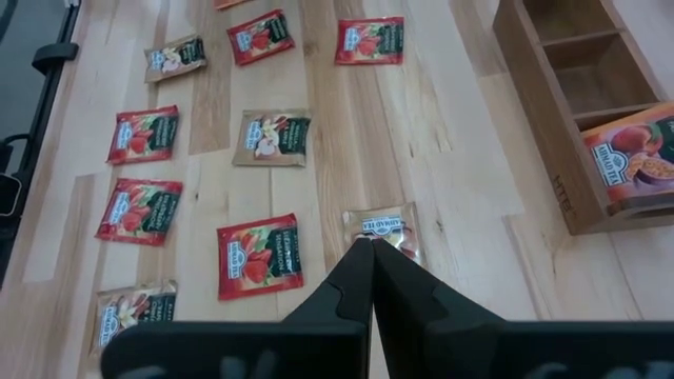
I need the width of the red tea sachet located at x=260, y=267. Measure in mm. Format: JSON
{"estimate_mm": 71}
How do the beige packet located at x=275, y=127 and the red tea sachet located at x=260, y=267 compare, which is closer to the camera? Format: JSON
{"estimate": "red tea sachet"}
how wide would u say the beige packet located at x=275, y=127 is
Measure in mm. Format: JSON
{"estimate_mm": 71}
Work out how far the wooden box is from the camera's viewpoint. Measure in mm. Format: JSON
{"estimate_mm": 318}
